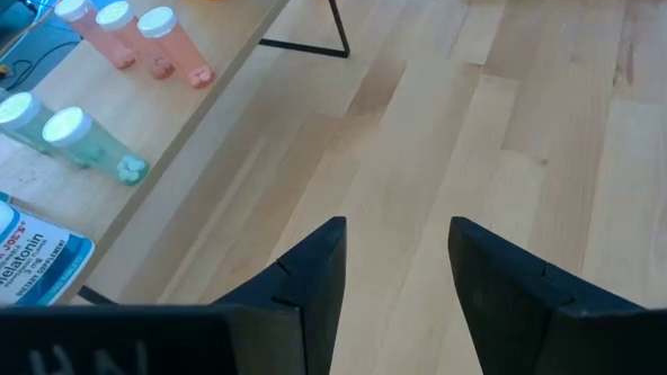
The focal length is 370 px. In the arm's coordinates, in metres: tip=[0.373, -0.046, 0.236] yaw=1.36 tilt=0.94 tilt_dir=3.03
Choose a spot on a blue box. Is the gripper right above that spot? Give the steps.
Blue box: at (34, 265)
Where the gripper would land: (416, 353)
Offset right in the picture ≈ -0.217 m
Offset up in the picture ≈ 0.028 m
Picture right, in the arm's axes = (cos(yaw), sin(yaw)) = (cos(1.36), sin(1.36)) = (0.209, 0.978)
Picture up, in the arm's axes = (-sin(yaw), cos(yaw)) = (-0.978, 0.209)
Move = offset right · picture right + offset up · picture up = -0.217 · (0.209, 0.978) + 0.028 · (-0.978, 0.209) = (-0.073, -0.206) m
Goal = tip + move = (0.373, -0.046) + (-0.073, -0.206) = (0.300, -0.252) m
Length of the move = √((-0.073)² + (-0.206)²) = 0.219 m
Lined up (within 0.02 m)? 0.219 ≥ 0.02, so no
